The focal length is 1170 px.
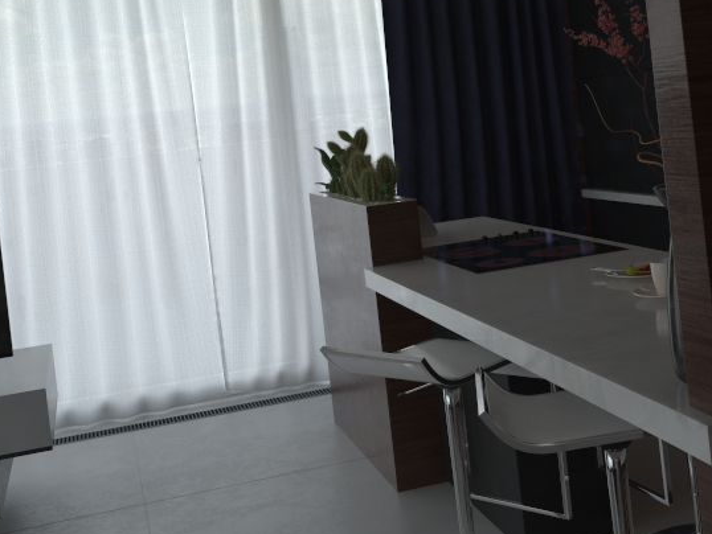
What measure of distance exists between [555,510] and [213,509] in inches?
57.0

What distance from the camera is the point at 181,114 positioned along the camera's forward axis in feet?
18.0

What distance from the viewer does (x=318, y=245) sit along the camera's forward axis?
4868mm

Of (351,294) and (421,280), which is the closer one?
(421,280)

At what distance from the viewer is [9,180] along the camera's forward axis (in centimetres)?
534

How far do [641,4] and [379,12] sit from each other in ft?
4.41

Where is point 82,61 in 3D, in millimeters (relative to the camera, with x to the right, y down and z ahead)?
(-1223, -927, 5330)

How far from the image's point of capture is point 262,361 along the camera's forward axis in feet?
18.7

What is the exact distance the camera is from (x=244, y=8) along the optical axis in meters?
5.49

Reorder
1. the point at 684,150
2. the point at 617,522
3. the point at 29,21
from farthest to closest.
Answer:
the point at 29,21, the point at 617,522, the point at 684,150

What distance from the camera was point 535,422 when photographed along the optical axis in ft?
7.74

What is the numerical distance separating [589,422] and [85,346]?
3.60m

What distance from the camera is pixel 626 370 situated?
7.03ft

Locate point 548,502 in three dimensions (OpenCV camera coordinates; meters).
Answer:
(0.54, 0.66, 3.36)

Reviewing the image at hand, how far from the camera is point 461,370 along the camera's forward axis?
2873 mm

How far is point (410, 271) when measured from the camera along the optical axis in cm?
373

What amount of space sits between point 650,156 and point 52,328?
2.77m

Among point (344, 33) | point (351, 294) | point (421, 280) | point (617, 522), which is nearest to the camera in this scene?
point (617, 522)

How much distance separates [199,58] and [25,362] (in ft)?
5.57

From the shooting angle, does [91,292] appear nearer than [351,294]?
No

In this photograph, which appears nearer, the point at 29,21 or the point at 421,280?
the point at 421,280

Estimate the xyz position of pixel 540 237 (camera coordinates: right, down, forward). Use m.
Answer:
(0.66, -0.10, 4.14)

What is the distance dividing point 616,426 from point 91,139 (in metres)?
3.67
